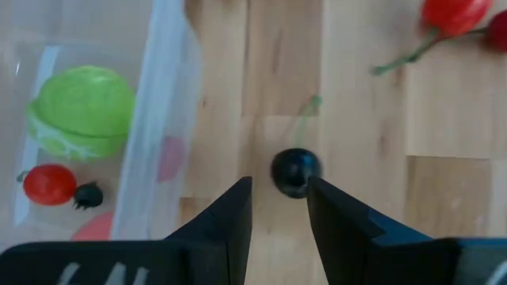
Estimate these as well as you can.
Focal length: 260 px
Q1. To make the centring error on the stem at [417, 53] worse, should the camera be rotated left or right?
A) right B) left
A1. B

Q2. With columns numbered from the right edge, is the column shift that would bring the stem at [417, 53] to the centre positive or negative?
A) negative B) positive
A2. B

